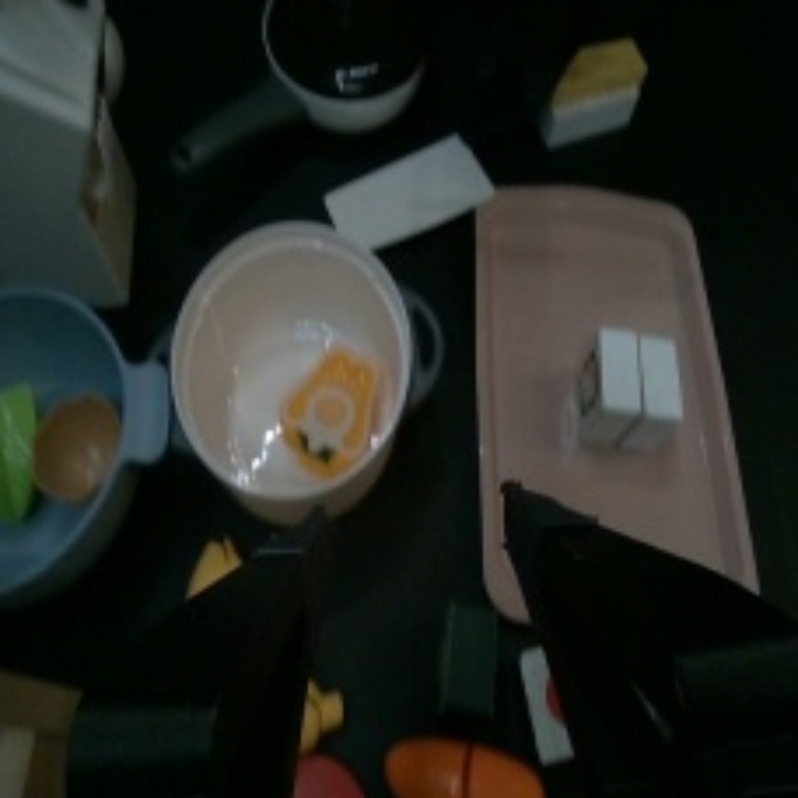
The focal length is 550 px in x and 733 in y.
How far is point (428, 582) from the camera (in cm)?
30.7
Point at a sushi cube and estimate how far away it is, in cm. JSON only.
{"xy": [631, 386], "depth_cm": 30.4}
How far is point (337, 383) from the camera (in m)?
0.319
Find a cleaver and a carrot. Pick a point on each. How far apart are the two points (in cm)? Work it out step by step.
Cleaver: pixel (407, 194), depth ≈ 39.2 cm
Carrot: pixel (467, 796), depth ≈ 23.7 cm
Gap in the image plane ≈ 24.8 cm
Depth gap = 39.2 - 23.7 = 15.5 cm
Straight-line distance = √(gap in the image plane² + depth gap²) = √(24.8² + 15.5²) = 29.2 cm
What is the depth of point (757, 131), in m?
0.438
